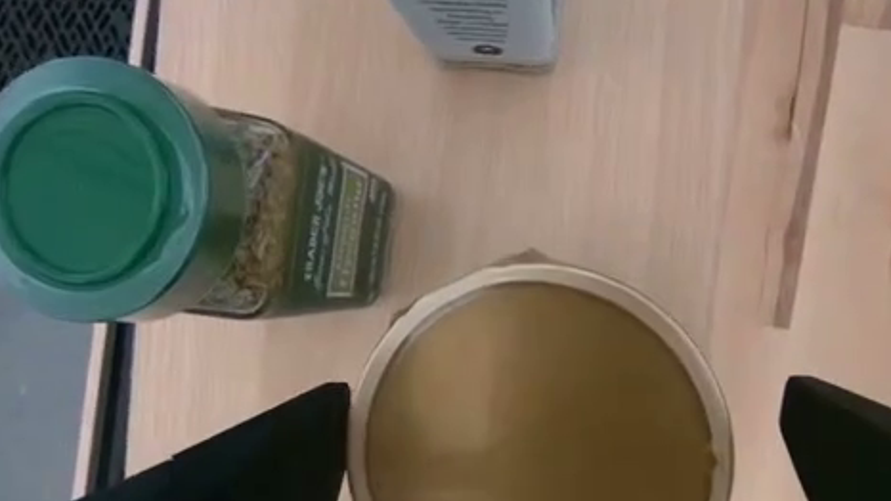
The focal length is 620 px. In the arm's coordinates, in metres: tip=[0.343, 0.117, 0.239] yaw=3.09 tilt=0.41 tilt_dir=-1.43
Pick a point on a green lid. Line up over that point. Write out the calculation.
Green lid: pixel (86, 184)
Where the gripper would land: (578, 409)
Gap right in the image ≈ -0.081 m
Gap up in the image ≈ 0.039 m
Image right, in the arm's axes = (cos(yaw), sin(yaw)) = (cos(3.09), sin(3.09)) = (-0.999, 0.052)
Image up, in the arm's axes = (-sin(yaw), cos(yaw)) = (-0.052, -0.999)
Move = gap right * image right + gap up * image up = -0.081 * (-0.999, 0.052) + 0.039 * (-0.052, -0.999) = (0.079, -0.043) m
Target = tip + move = (0.343, 0.117) + (0.079, -0.043) = (0.422, 0.074) m
Length of the move = sqrt(0.079^2 + (-0.043)^2) = 0.090 m
Lined up already (within 0.02 m)? 0.090 >= 0.02, so no
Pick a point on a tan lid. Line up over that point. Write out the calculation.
Tan lid: pixel (542, 452)
Where the gripper would land: (578, 409)
Gap right in the image ≈ -0.006 m
Gap up in the image ≈ -0.005 m
Image right, in the arm's axes = (cos(yaw), sin(yaw)) = (cos(3.09), sin(3.09)) = (-0.999, 0.052)
Image up, in the arm's axes = (-sin(yaw), cos(yaw)) = (-0.052, -0.999)
Move = gap right * image right + gap up * image up = -0.006 * (-0.999, 0.052) + (-0.005) * (-0.052, -0.999) = (0.006, 0.005) m
Target = tip + move = (0.343, 0.117) + (0.006, 0.005) = (0.349, 0.122) m
Length of the move = sqrt(0.006^2 + 0.005^2) = 0.008 m
Lined up already (within 0.02 m)? 0.008 < 0.02, so yes
